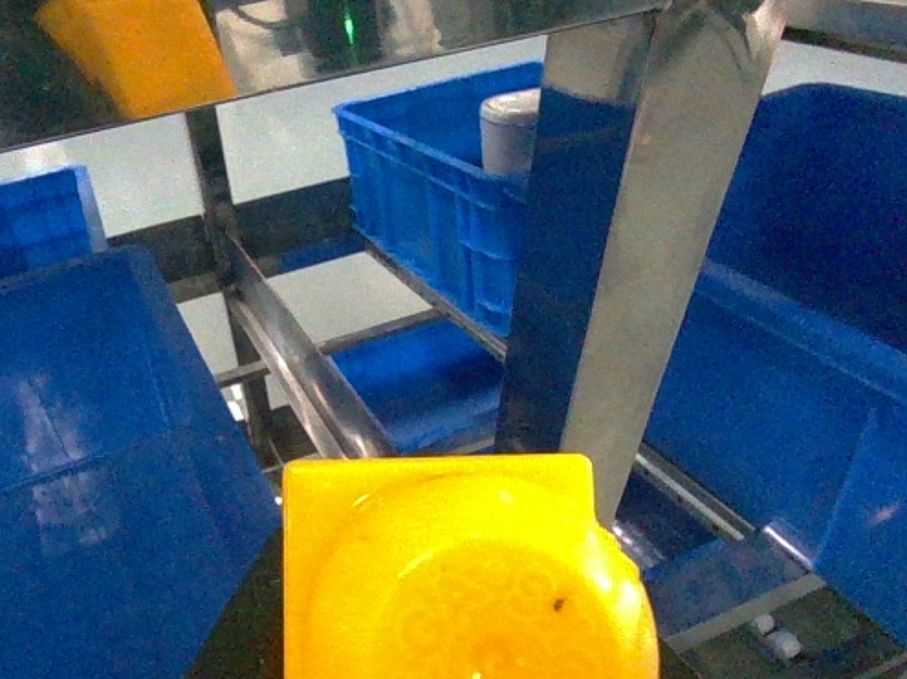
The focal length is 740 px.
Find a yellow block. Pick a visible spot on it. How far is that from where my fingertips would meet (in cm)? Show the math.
Where the fingertips would meet: at (407, 559), depth ~ 10.0 cm
Yellow block: at (464, 643), depth ~ 6.1 cm
Ahead = object depth - fingertip depth = 6.1 - 10.0 = -3.9 cm
Right of the fingertips ~ 0.1 cm
Down from the fingertips ~ -0.2 cm
Total distance = sqrt(ahead**2 + right**2 + down**2) = sqrt((-3.9)**2 + 0.1**2 + (-0.2)**2) = 3.9 cm
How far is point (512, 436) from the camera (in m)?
0.270
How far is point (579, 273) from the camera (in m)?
0.199
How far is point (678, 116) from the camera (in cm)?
16.5
